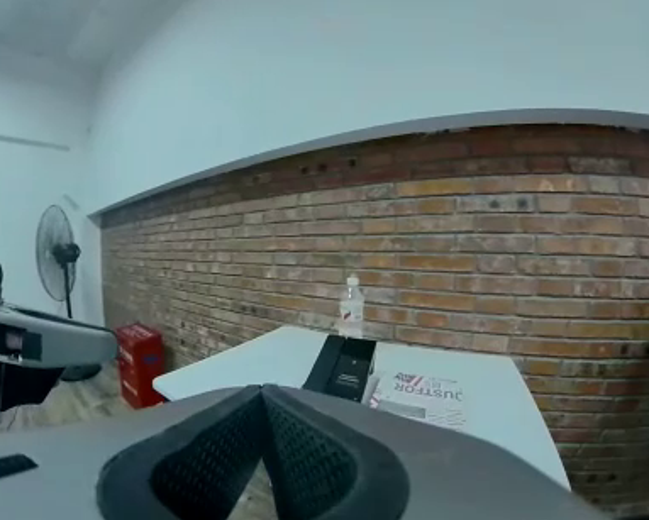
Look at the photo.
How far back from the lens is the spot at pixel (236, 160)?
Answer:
about 1.0m
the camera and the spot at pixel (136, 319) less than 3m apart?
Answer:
yes
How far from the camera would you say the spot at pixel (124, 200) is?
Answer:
about 1.5m
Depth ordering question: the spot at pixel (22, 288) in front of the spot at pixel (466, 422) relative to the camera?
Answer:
no
